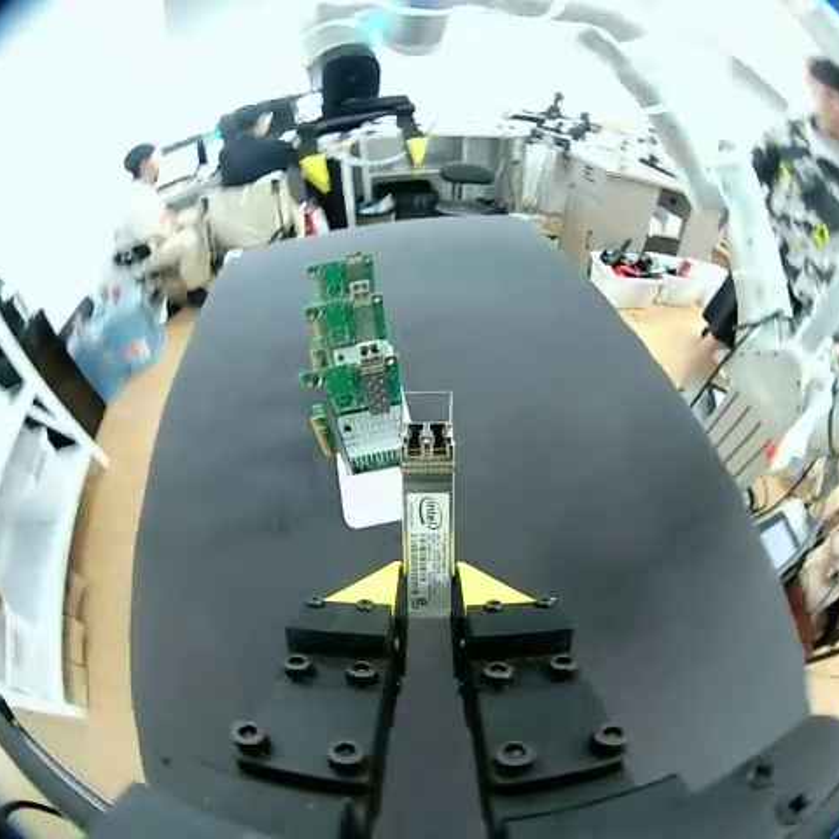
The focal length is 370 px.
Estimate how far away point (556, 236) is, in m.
2.341
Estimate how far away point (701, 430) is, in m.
0.370
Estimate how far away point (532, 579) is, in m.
0.283
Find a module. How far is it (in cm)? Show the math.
Location: (359, 371)
Opposite edges: (303, 374), (398, 356)
Span in pixels = sqrt((398 - 303)^2 + (374 - 356)^2) = 97 px
True span ≈ 6.2 cm
Depth = focal length * true span / span in pixels = 370 * 6.2 / 97 = 23.6 cm
